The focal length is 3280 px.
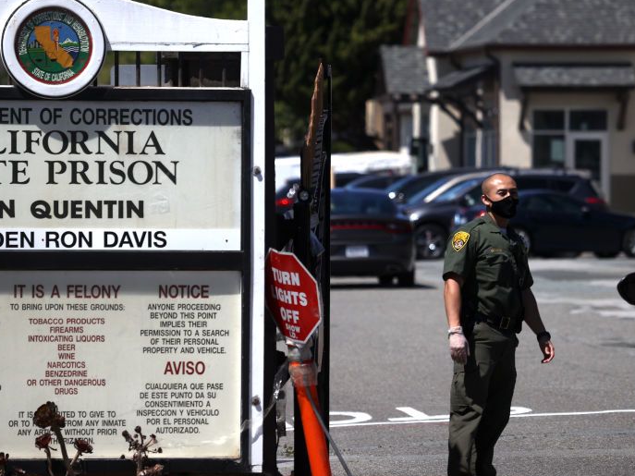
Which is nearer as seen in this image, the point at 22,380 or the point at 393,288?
the point at 22,380

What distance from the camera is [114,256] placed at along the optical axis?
14.2 meters

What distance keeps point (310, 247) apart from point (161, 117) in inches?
51.9

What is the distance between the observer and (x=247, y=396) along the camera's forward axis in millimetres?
14349

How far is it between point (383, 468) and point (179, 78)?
17.1ft

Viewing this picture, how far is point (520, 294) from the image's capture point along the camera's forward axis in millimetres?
16981

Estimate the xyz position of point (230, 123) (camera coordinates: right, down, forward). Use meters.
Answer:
(-0.38, -0.50, 14.34)

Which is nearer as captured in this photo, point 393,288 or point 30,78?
point 30,78

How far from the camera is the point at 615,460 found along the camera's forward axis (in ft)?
65.0

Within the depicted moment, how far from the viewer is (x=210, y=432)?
14.3 meters

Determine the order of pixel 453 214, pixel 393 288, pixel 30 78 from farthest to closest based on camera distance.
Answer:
pixel 453 214
pixel 393 288
pixel 30 78

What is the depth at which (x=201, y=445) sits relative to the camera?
14.3 meters

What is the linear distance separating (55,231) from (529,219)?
47.9 m

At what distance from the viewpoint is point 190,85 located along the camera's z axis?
48.1 ft

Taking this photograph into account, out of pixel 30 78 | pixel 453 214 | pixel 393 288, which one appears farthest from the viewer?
pixel 453 214

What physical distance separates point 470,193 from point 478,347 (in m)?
47.8

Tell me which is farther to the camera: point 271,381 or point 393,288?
point 393,288

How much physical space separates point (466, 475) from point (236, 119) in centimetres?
296

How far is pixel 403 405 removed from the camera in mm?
24988

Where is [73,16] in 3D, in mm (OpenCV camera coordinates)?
(-1045, -950, 14063)

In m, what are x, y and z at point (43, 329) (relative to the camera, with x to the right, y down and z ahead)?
(-1.19, 0.40, 14.26)

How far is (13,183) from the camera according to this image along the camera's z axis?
14224mm

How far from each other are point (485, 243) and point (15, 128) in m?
3.41
